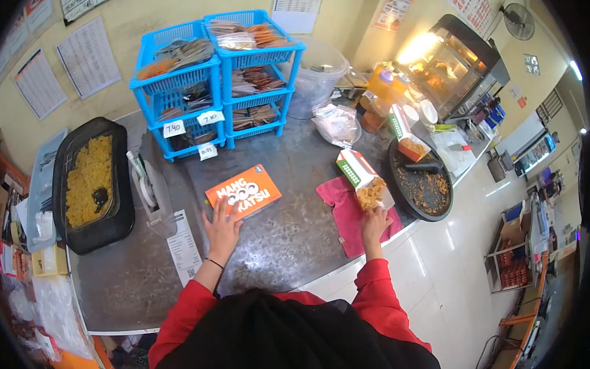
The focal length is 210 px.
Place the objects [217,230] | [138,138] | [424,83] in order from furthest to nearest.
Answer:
[424,83] > [138,138] > [217,230]

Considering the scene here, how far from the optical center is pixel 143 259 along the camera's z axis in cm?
42.1

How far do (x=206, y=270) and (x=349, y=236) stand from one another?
0.406 metres

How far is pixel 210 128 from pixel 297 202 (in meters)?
0.383

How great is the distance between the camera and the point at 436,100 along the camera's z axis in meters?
0.812

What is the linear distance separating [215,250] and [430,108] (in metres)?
1.081

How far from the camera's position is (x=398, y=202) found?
68.6 centimetres

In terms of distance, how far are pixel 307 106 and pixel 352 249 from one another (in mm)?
508

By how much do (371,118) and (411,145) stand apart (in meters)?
0.200

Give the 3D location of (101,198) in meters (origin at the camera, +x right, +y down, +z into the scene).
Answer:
(-0.573, 0.045, 0.399)

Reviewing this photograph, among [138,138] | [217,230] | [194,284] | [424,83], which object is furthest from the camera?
[424,83]

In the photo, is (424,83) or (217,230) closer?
(217,230)

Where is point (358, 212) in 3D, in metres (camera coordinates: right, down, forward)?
(0.202, 0.090, 0.625)

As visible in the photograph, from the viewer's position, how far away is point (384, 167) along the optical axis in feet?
2.429

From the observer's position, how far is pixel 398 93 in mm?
704

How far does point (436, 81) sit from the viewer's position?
0.784m

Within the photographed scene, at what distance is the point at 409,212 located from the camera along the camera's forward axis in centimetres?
66.7

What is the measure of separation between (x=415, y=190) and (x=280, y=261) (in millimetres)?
536

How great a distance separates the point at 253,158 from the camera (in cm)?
62.2

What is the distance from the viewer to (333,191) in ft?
2.078

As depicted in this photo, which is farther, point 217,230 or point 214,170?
point 214,170

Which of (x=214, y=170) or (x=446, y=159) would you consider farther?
(x=446, y=159)

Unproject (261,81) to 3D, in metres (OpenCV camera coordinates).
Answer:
(-0.090, -0.290, 0.516)
